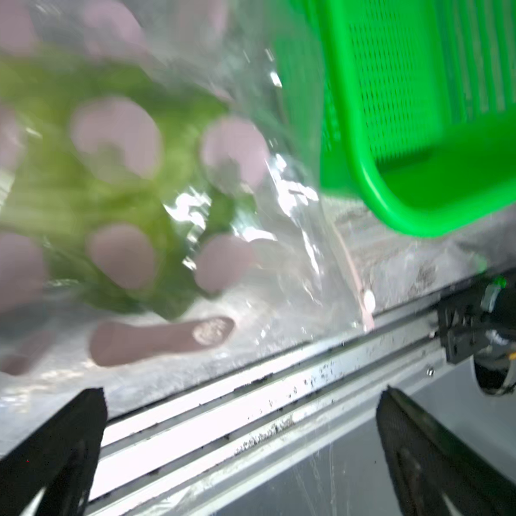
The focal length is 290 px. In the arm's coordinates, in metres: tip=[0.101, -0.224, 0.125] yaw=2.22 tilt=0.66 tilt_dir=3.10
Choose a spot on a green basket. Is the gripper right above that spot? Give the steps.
Green basket: pixel (448, 92)
Going straight down, the gripper lands at: (186, 343)
Error right in the image ≈ 0.302 m
Error up in the image ≈ 0.211 m
Image right, in the arm's axes = (cos(yaw), sin(yaw)) = (cos(2.22), sin(2.22)) = (-0.605, 0.797)
Image up, in the arm's axes = (-sin(yaw), cos(yaw)) = (-0.797, -0.605)
Move = error right × image right + error up × image up = 0.302 × (-0.605, 0.797) + 0.211 × (-0.797, -0.605) = (-0.351, 0.113) m
Target = tip + move = (0.101, -0.224) + (-0.351, 0.113) = (-0.250, -0.111) m
Length of the move = √((-0.351)² + 0.113²) = 0.369 m
Lined up (within 0.02 m)? 0.369 ≥ 0.02, so no
